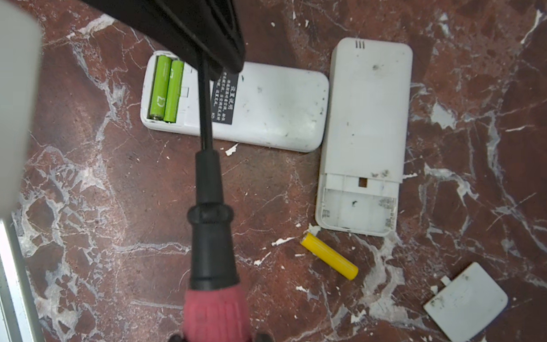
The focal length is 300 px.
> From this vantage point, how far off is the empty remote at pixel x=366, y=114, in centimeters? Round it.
23 cm.
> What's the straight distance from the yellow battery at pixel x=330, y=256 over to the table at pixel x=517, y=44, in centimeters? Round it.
20 cm.
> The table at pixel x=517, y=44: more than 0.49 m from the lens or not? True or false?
False.
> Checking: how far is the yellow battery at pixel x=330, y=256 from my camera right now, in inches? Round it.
9 in.
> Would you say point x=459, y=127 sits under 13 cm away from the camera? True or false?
False.
